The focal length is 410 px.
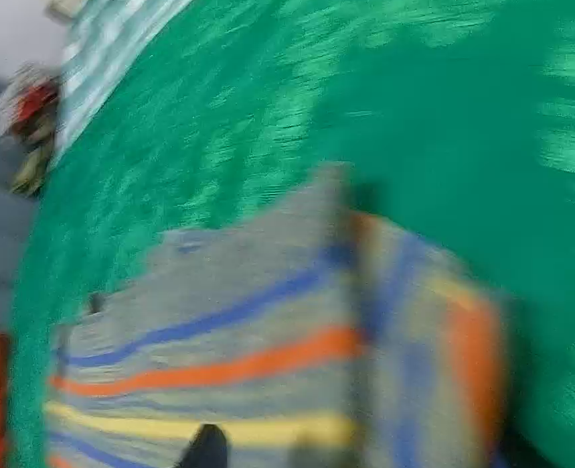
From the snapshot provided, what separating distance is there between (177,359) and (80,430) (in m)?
0.164

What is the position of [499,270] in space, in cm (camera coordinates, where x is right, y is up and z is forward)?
(5.3, -0.8, 9.4)

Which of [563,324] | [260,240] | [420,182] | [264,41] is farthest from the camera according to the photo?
[264,41]

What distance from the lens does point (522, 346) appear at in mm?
82

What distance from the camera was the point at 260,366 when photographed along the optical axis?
0.472ft

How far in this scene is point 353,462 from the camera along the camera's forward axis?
10.1 centimetres

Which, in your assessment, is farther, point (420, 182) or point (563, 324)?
point (420, 182)

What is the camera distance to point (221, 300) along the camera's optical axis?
6.90 inches

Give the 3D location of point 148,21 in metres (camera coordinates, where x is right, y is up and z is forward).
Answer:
(-0.416, 0.632, 1.046)

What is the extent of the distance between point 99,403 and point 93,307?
9.2 centimetres

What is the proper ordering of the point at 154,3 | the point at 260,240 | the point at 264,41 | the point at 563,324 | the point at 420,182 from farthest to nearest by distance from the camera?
the point at 154,3 → the point at 264,41 → the point at 260,240 → the point at 420,182 → the point at 563,324

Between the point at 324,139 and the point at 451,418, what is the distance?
4.81 inches

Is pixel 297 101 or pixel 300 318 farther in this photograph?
pixel 297 101

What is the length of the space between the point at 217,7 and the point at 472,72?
442 millimetres

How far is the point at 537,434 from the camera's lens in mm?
71

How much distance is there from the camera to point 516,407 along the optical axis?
0.254 feet

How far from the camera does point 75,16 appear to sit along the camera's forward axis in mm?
1393

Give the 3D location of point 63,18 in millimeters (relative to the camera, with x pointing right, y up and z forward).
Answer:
(-1026, 1017, 1476)

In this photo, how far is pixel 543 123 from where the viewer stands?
0.099 metres

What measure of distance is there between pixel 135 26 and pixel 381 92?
123.2 centimetres

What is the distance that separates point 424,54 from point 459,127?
0.047m

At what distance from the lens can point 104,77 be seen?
1.252 metres

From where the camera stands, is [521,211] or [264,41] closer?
[521,211]
